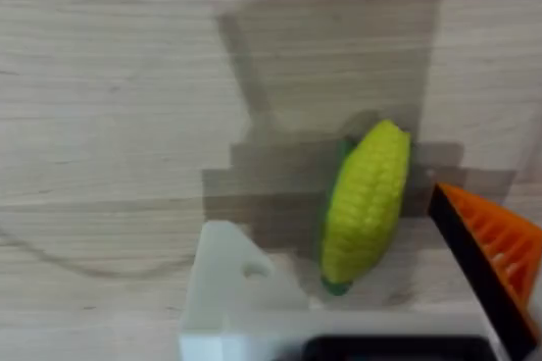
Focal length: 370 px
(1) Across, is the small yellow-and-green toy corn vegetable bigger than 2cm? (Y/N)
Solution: Y
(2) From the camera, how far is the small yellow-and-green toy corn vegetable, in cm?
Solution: 16.4
